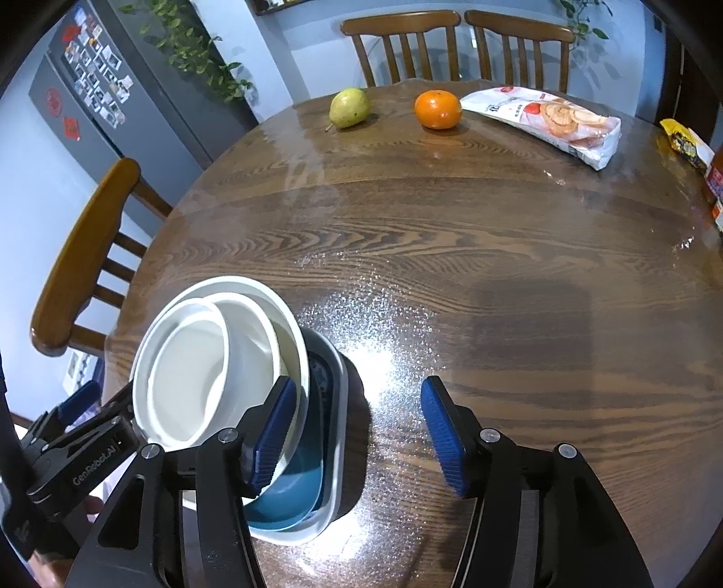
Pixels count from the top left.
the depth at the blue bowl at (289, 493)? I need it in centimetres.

about 13.5 centimetres

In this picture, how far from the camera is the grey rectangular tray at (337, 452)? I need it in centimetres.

about 14.0 centimetres

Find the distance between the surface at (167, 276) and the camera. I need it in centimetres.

about 30.0 centimetres

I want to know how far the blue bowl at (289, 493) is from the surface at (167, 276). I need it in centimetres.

about 30.6 centimetres

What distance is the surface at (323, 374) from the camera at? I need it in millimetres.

about 176 millimetres

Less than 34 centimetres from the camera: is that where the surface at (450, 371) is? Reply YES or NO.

YES

